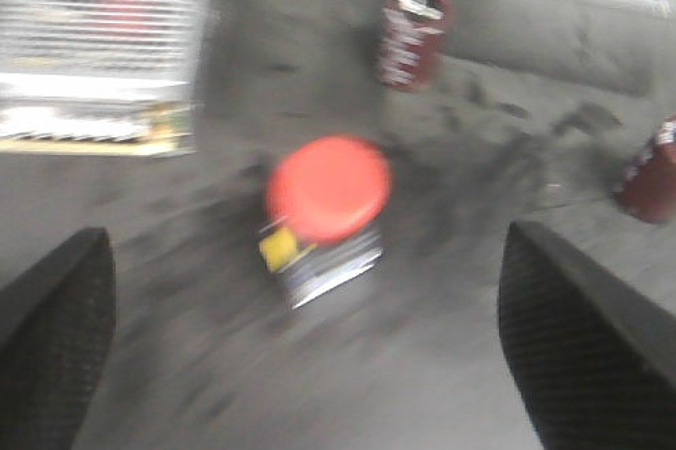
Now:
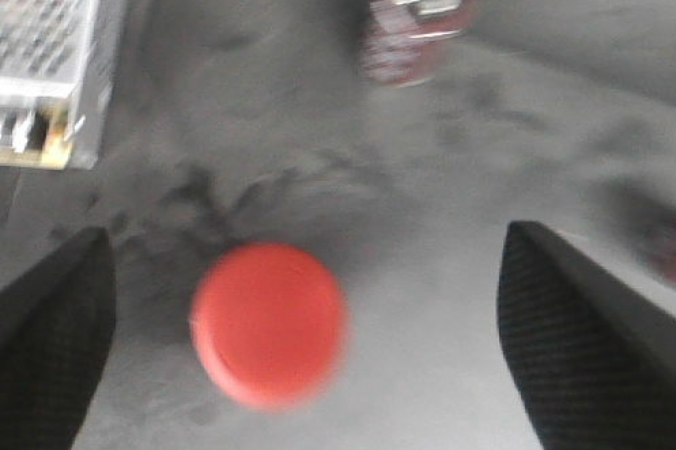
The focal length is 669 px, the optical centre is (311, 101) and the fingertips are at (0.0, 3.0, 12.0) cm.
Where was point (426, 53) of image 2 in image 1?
[425, 58]
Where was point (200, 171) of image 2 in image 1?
[265, 155]
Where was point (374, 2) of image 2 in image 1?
[382, 8]
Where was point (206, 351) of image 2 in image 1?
[295, 197]
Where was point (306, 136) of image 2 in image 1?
[341, 127]
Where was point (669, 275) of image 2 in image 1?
[632, 206]
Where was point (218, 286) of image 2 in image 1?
[298, 162]
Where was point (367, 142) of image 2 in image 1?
[388, 129]
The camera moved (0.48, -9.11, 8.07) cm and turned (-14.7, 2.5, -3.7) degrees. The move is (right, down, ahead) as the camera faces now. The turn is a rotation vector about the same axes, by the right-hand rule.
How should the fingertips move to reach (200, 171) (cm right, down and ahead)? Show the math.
In image 1: (265, 155)
Lens distortion: small
Without the rotation = (265, 155) rotated by (14.7, -2.5, 3.7) degrees = (237, -22)
Shift in y = -22 - 171 = -193 px
Pixels from centre = -22 - 101 = -123 px
Depth = (focal length * move down - pixels from centre * move ahead) / shift = (669 * (-9.11) - (-123) * 8.07) / (-193) = (-6094.59 - (-992.61)) / (-193) = -5101.98 / (-193) = 26.4 cm
Right of the camera = (x - centre x) * depth / focal length = (200 - 311) * 26.4 / 669 = -4.4 cm
Down from the camera = (y - centre y) * depth / focal length = (171 - 101) * 26.4 / 669 = 2.8 cm
From the fingertips = (right, down, depth) - fingertips = (-4.4, 2.8, 26.4) - (0.0, 3.0, 12.0) = (-4.4, -0.2, 14.4) cm
Between the fingers? no
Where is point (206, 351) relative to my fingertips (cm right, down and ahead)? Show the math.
In image 1: (295, 197)
Lens distortion: small
Without the rotation = (295, 197) rotated by (14.7, -2.5, 3.7) degrees = (265, 22)
Shift in y = 22 - 351 = -329 px
Pixels from centre = 22 - 101 = -79 px
Depth = (focal length * move down - pixels from centre * move ahead) / shift = (669 * (-9.11) - (-79) * 8.07) / (-329) = (-6094.59 - (-637.53)) / (-329) = -5457.06 / (-329) = 16.6 cm
Right of the camera = (x - centre x) * depth / focal length = (206 - 311) * 16.6 / 669 = -2.6 cm
Down from the camera = (y - centre y) * depth / focal length = (351 - 101) * 16.6 / 669 = 6.2 cm
From the fingertips = (right, down, depth) - fingertips = (-2.6, 6.2, 16.6) - (0.0, 3.0, 12.0) = (-2.6, 3.2, 4.6) cm
Between the fingers? no
